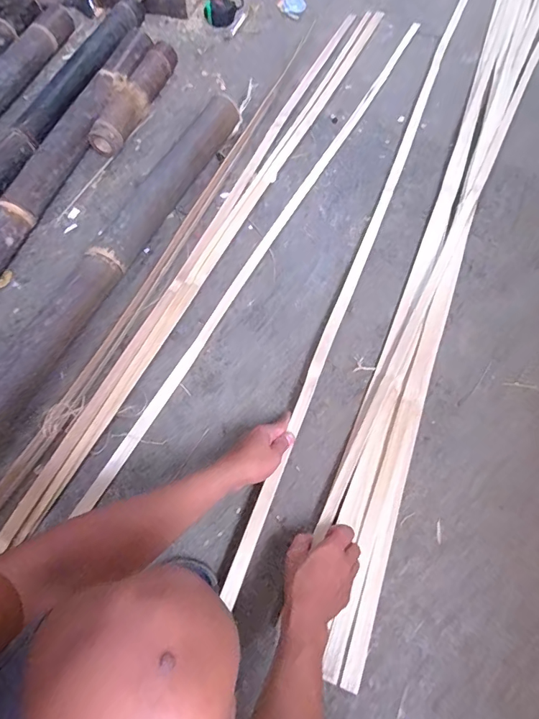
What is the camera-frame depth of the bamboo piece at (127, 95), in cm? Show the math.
Edge pixels: (169, 44), (97, 151)
Real size across the view ≈ 30.2 cm
Size in pixels = √((169 − 97)² + (151 − 44)²) = 129 px
Focal length ≈ 420 px
Distance from the camera = focal length × real size / size in pixels = 420 × 30.2 / 129 = 98.3 cm
